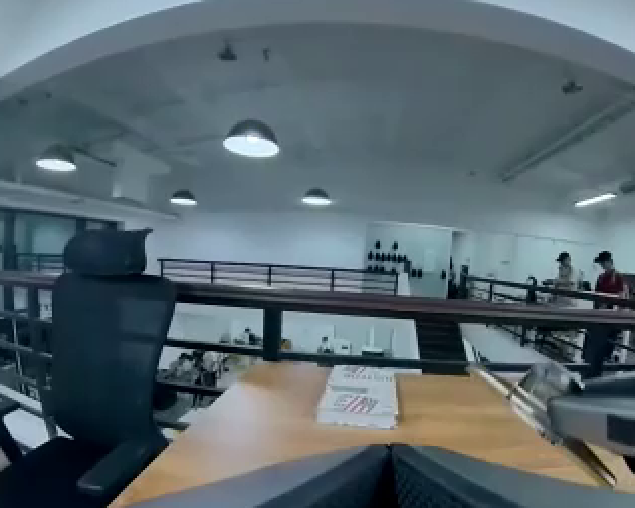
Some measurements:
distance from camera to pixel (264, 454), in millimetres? 478 millimetres
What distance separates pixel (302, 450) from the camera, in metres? 0.489 metres
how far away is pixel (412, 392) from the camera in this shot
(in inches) 28.8 inches
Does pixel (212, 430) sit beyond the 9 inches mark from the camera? Yes
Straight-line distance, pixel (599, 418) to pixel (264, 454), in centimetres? 51.9 centimetres
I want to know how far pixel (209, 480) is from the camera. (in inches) 15.9 inches
